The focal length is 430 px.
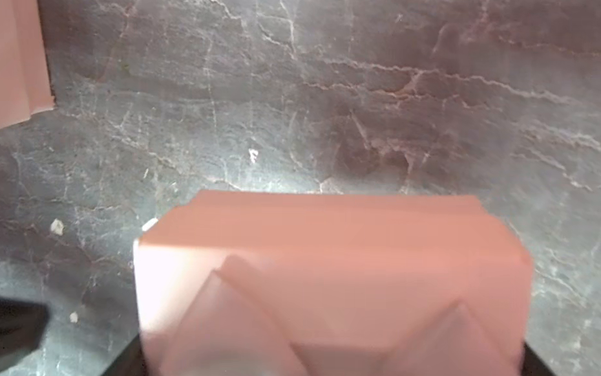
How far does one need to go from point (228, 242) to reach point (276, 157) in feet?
0.358

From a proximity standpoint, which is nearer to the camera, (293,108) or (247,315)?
(247,315)

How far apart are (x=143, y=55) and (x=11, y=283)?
13.1 centimetres

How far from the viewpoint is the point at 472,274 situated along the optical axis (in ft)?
0.257

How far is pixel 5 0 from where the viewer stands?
16.8 centimetres

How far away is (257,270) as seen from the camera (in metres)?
0.082

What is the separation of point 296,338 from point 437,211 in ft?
0.126

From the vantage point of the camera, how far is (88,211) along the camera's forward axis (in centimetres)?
21.4

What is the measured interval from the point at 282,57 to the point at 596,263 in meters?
0.153

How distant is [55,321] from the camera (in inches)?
9.27

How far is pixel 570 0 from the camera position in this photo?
0.154 m

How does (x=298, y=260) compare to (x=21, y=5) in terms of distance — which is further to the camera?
(x=21, y=5)

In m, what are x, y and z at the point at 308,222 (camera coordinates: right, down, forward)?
(0.002, 0.006, 0.092)

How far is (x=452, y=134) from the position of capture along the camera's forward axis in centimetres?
17.7

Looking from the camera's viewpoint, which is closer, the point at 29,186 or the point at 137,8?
the point at 137,8

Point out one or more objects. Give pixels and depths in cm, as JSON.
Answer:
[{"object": "jewelry box", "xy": [333, 266], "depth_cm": 8.1}]

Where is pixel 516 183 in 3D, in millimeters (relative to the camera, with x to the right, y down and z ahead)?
(89, -3, 179)

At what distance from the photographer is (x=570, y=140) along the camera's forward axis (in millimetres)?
171
